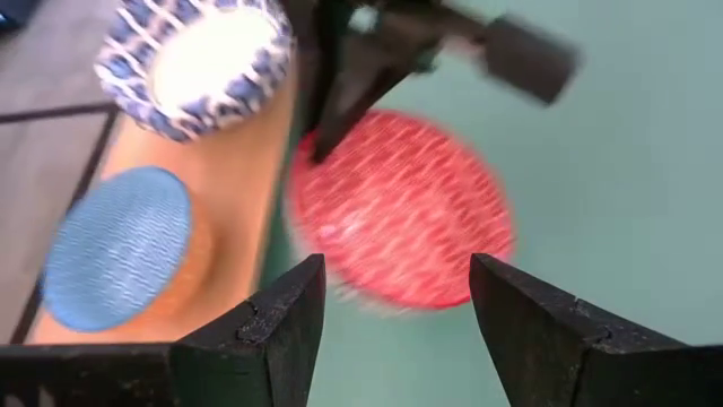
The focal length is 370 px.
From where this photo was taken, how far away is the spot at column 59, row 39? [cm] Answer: 220.7 cm
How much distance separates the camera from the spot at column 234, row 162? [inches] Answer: 13.2 in
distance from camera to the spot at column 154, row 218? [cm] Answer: 26.0 cm
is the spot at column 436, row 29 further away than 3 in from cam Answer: yes
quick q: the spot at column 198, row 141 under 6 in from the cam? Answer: no
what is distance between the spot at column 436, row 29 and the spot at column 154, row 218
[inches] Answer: 8.9 in
